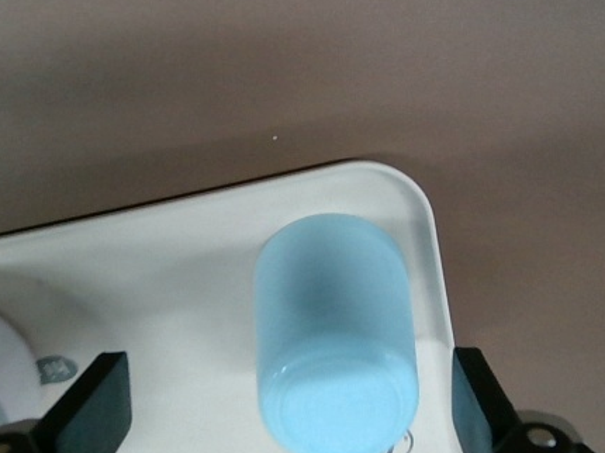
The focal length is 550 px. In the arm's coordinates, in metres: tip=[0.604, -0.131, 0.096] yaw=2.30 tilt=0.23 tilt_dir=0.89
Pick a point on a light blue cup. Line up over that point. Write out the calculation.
Light blue cup: pixel (335, 353)
Spot straight below the gripper: (297, 250)
Gap right in the image ~ 0.013 m
Gap up in the image ~ -0.011 m
Image right, in the arm's axes = (cos(yaw), sin(yaw)) = (cos(2.30), sin(2.30)) = (-0.666, 0.746)
Image up, in the arm's axes = (-sin(yaw), cos(yaw)) = (-0.746, -0.666)
Move = gap right * image right + gap up * image up = 0.013 * (-0.666, 0.746) + (-0.011) * (-0.746, -0.666) = (0.000, 0.017) m
New position = tip + move = (0.604, -0.131) + (0.000, 0.017) = (0.604, -0.114) m
Distance to move = sqrt(0.000**2 + 0.017**2) = 0.017 m
Lined up before moving (within 0.02 m)? 0.017 < 0.02, so yes
